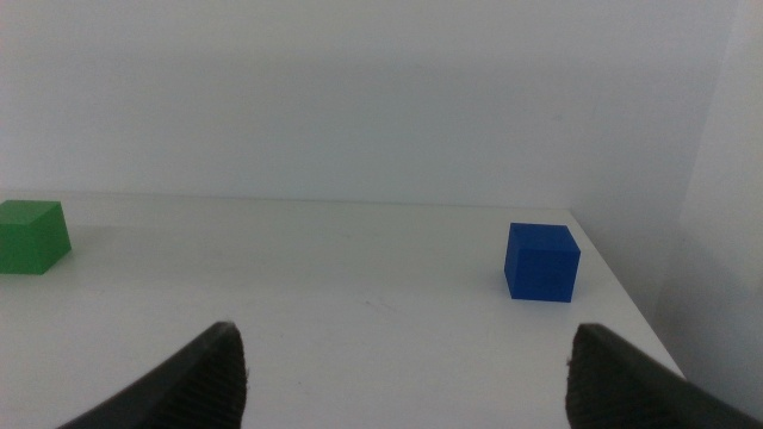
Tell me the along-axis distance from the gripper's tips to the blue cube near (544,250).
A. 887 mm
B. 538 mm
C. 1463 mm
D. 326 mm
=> D
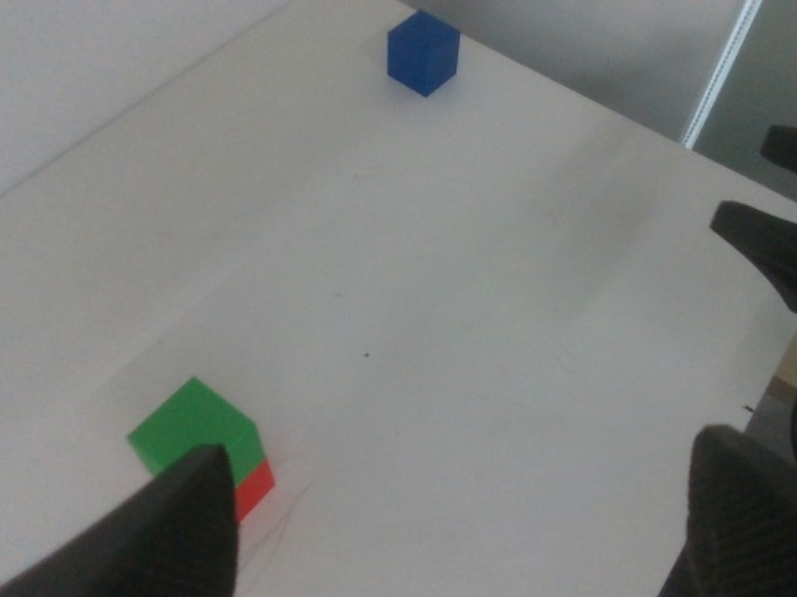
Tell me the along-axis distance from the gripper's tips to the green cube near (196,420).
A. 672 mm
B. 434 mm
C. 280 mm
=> C
